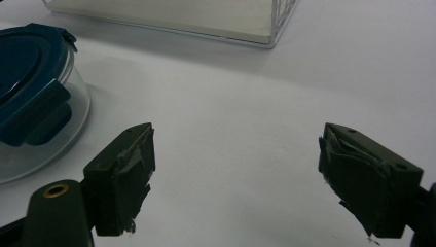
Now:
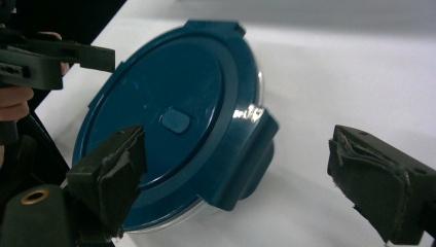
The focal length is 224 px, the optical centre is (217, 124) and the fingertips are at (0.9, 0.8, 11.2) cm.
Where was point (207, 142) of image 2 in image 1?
[7, 100]
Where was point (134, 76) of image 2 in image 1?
out of view
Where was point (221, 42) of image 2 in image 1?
[45, 38]
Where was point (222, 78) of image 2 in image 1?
[38, 58]
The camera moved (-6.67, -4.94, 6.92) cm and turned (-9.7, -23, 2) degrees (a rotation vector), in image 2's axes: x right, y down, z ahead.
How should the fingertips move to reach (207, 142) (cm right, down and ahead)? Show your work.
In image 1: (7, 100)
Lens distortion: small
With the camera's turn undone = (7, 100) rotated by (9.7, 23, -2) degrees = (131, 75)
Shift in x = 131 − 207 = -76 px
Pixels from centre = 131 − 217 = -86 px
Depth = (focal length × move right − pixels from centre × move ahead) / shift = (224 × (-6.67) − (-86) × 6.92) / (-76) = (-1494.08 − (-595.12)) / (-76) = -898.96 / (-76) = 11.8 cm
Right of the camera = (x − centre x) × depth / focal length = (207 − 217) × 11.8 / 224 = -0.5 cm
Down from the camera = (y − centre y) × depth / focal length = (142 − 124) × 11.8 / 224 = 0.9 cm
From the fingertips = (right, down, depth) − fingertips = (-0.5, 0.9, 11.8) − (0.9, 0.8, 11.2) = (-1.4, 0.1, 0.6) cm
Between the fingers? maybe
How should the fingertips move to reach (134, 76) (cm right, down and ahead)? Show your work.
In image 1: out of view, so can't triangulate
Estimated depth ≈ 17.1 cm
Right of the camera = (x − centre x) × depth / focal length = (134 − 217) × 17.1 / 224 = -6.3 cm
Down from the camera = (y − centre y) × depth / focal length = (76 − 124) × 17.1 / 224 = -3.7 cm
From the fingertips = (right, down, depth) − fingertips = (-6.3, -3.7, 17.1) − (0.9, 0.8, 11.2) = (-7.2, -4.5, 5.9) cm
Between the fingers? no
